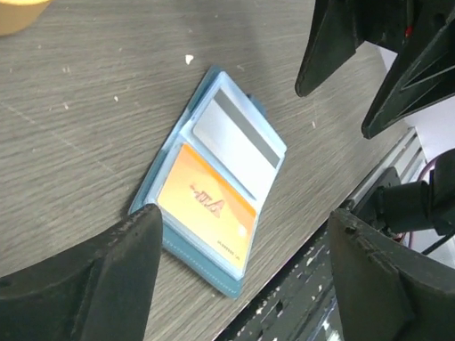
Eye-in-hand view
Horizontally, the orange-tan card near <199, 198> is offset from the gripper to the left.
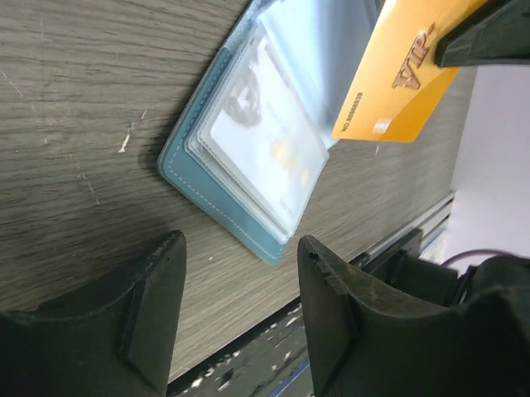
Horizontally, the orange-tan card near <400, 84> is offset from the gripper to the right.
